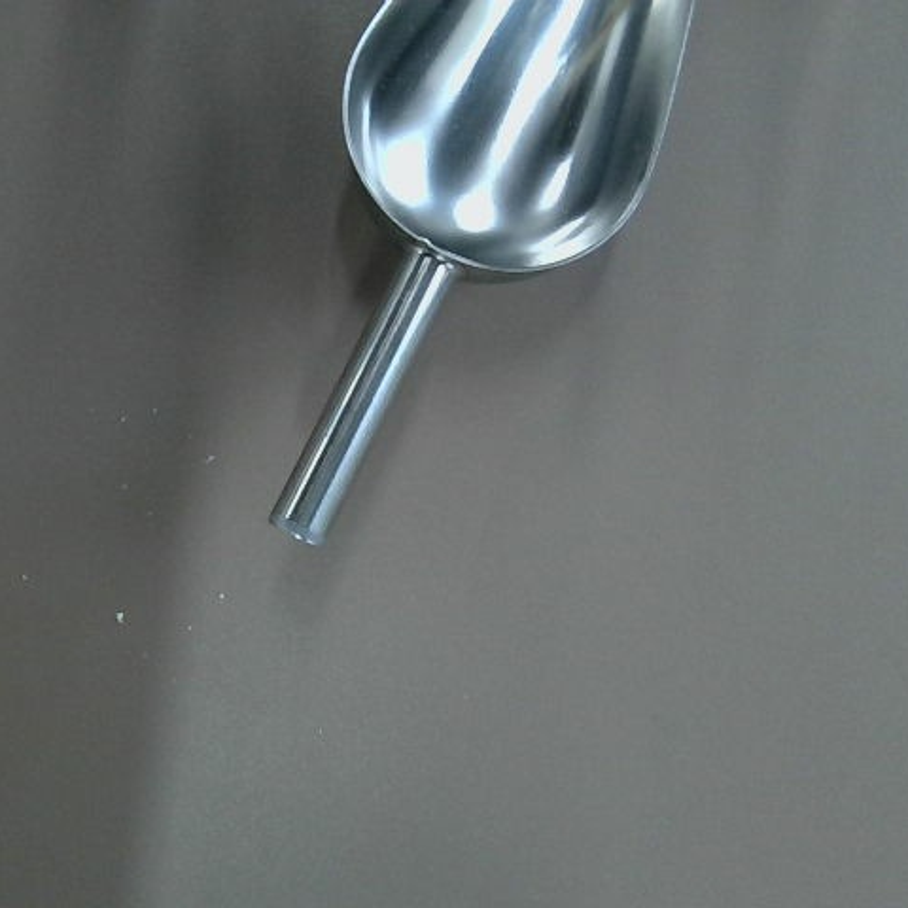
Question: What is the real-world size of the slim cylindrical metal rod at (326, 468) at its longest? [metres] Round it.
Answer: 0.09

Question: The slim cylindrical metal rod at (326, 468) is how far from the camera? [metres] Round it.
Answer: 0.26

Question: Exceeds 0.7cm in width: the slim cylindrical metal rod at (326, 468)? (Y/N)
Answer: Y

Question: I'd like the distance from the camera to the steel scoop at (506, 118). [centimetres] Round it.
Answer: 28

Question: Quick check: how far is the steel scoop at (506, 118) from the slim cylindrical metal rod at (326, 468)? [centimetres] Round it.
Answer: 13

